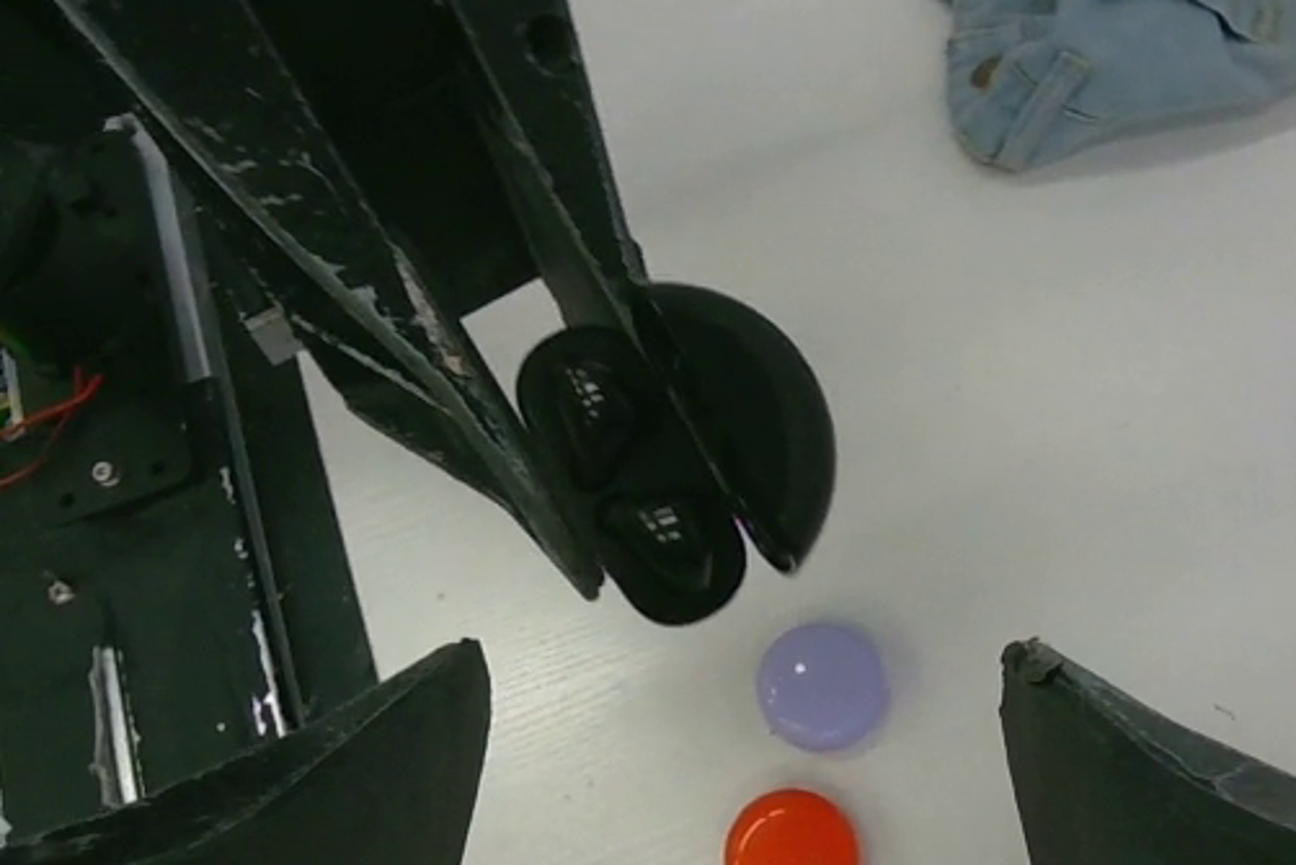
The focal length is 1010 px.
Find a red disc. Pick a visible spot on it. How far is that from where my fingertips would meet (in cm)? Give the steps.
Where the fingertips would meet: at (743, 662), depth ≈ 14.9 cm
Red disc: at (793, 848), depth ≈ 36.1 cm
Ahead = object depth − fingertip depth = 36.1 − 14.9 = 21.2 cm
Right of the fingertips ≈ 1.5 cm
Down from the fingertips ≈ 9.1 cm
Straight-line distance = √(ahead² + right² + down²) = √(21.2² + 1.5² + 9.1²) = 23.1 cm
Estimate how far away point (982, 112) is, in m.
0.441
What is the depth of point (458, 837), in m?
0.132
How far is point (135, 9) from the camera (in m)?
0.132
